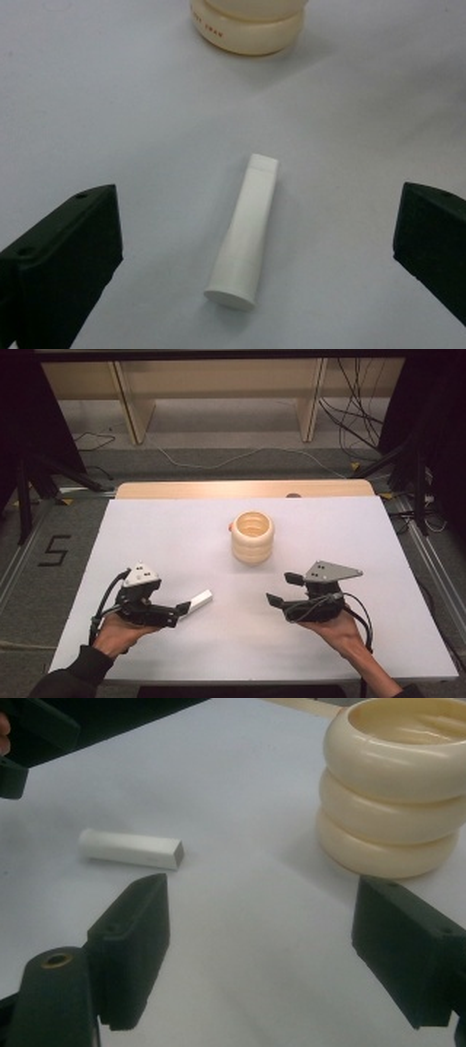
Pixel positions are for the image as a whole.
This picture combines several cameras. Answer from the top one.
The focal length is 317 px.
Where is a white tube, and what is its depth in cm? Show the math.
Location: (245, 233)
Endpoints: (226, 306), (275, 160)
Span in pixels = √((275 − 226)² + (306 − 160)²) = 154 px
Actual span ≈ 9.2 cm
Depth = focal length × actual span / span in pixels = 317 × 9.2 / 154 = 18.9 cm
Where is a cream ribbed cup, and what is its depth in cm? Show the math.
Location: (249, 28)
Endpoints: (195, 28), (300, 28)
Span in pixels = 300 − 195 = 105 px
Actual span ≈ 9.2 cm
Depth = focal length × actual span / span in pixels = 317 × 9.2 / 105 = 27.8 cm
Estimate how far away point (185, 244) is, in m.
0.190
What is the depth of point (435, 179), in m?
0.233
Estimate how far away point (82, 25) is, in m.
0.287
